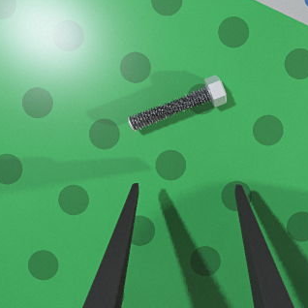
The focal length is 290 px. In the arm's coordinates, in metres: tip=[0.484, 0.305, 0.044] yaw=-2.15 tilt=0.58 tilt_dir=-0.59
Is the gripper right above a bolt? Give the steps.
Bolt: pixel (196, 98)
Spot straight below the gripper: (185, 178)
Offset right in the image ≈ 0.005 m
Offset up in the image ≈ 0.040 m
Image right, in the arm's axes = (cos(yaw), sin(yaw)) = (cos(-2.15), sin(-2.15)) = (-0.547, -0.837)
Image up, in the arm's axes = (-sin(yaw), cos(yaw)) = (0.837, -0.547)
Move = offset right · image right + offset up · image up = 0.005 · (-0.547, -0.837) + 0.040 · (0.837, -0.547) = (0.031, -0.026) m
Goal = tip + move = (0.484, 0.305) + (0.031, -0.026) = (0.515, 0.279) m
Length of the move = √(0.031² + (-0.026)²) = 0.040 m
Lined up (within 0.02 m)? 0.040 ≥ 0.02, so no
